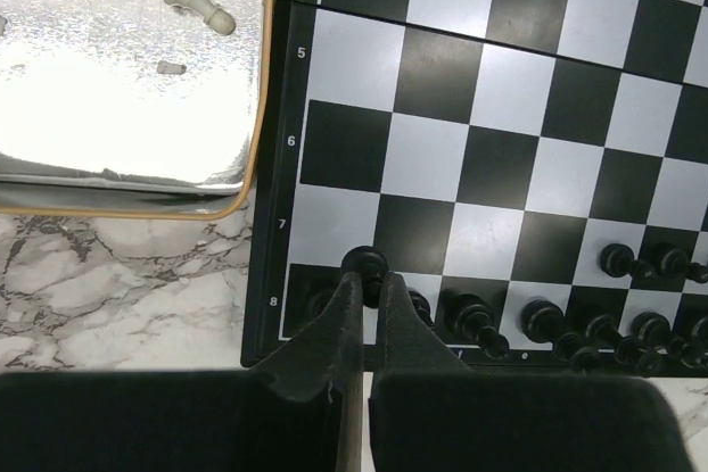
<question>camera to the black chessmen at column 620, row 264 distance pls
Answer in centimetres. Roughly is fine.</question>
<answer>22 cm.</answer>
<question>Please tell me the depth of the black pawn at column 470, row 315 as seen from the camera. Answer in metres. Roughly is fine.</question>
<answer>0.21 m.</answer>
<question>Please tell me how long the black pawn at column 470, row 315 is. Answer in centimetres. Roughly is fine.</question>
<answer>3 cm.</answer>
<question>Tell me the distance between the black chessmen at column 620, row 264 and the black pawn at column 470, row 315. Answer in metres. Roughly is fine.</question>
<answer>0.07 m.</answer>
